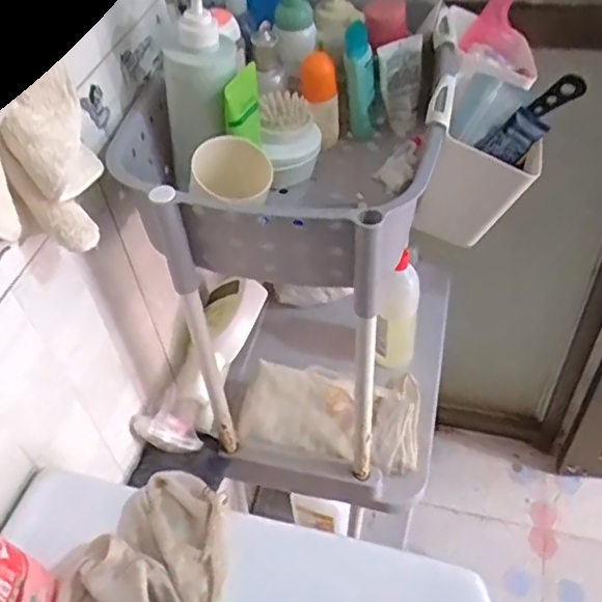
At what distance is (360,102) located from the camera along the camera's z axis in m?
0.708

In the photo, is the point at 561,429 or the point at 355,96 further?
the point at 561,429

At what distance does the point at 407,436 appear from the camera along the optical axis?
2.717ft

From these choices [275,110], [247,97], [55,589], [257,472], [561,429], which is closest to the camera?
[55,589]

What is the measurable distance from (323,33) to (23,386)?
47.9 centimetres

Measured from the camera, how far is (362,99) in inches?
27.72

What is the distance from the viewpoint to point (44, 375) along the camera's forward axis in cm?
55.7

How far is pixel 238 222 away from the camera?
1.741ft

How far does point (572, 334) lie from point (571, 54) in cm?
64.4

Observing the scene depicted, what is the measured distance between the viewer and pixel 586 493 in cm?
134.4

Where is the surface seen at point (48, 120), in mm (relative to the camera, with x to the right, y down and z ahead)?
(-173, -123, 437)

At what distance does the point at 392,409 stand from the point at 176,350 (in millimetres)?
286

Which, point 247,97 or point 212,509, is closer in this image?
point 212,509

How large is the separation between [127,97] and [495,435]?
1.154 meters

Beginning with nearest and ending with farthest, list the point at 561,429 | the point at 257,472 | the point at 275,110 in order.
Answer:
the point at 275,110 → the point at 257,472 → the point at 561,429

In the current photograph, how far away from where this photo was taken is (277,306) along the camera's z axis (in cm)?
99.1

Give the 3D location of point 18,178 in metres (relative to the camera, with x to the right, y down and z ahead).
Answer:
(-0.201, -0.088, 0.454)

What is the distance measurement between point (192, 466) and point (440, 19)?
23.13 inches

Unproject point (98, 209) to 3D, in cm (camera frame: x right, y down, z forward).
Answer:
(-19.5, -8.8, 61.4)

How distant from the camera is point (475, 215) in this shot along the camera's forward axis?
625mm

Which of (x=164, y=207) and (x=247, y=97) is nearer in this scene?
(x=164, y=207)

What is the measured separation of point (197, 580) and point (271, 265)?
0.259m

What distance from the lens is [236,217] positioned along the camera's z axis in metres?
0.527
